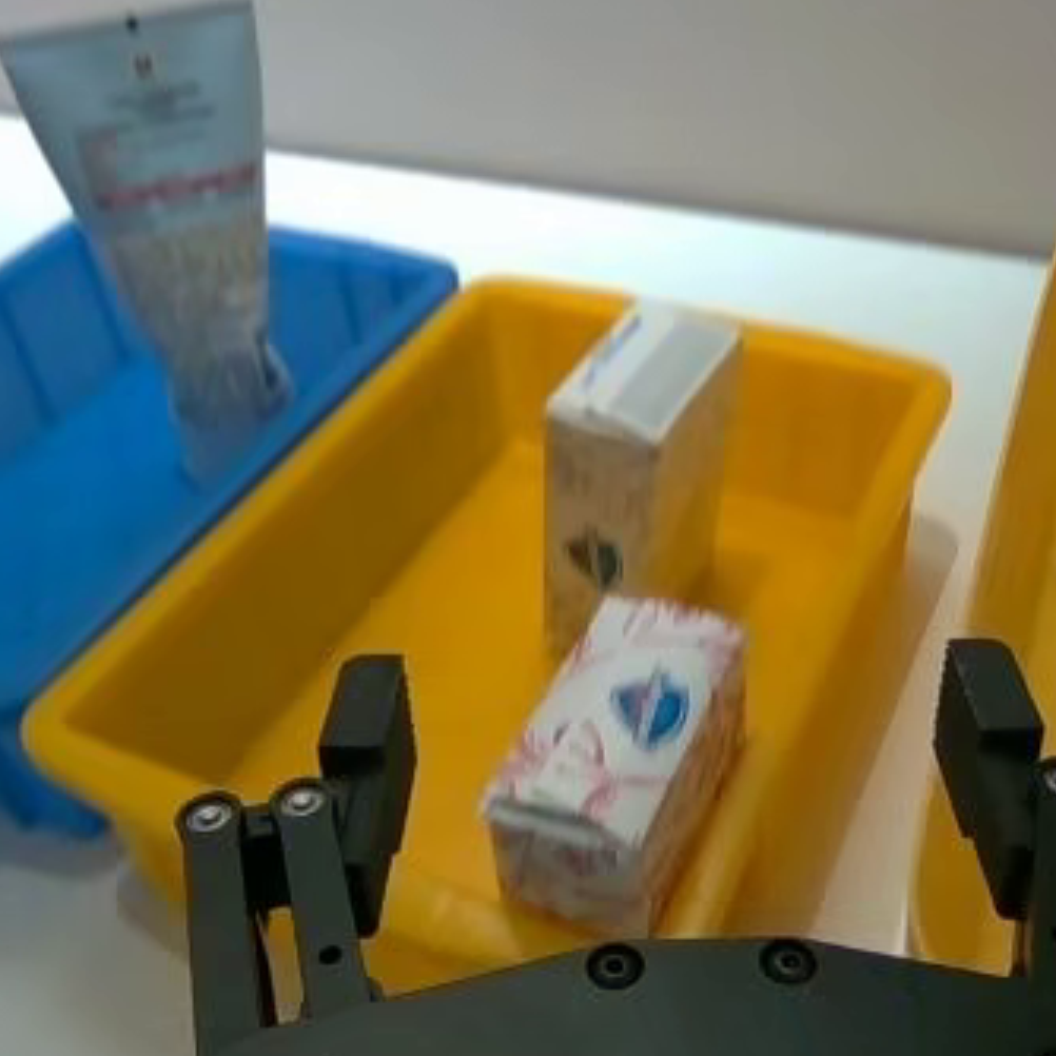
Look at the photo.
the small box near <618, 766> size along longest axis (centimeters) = 6.9
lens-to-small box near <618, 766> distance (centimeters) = 24.2
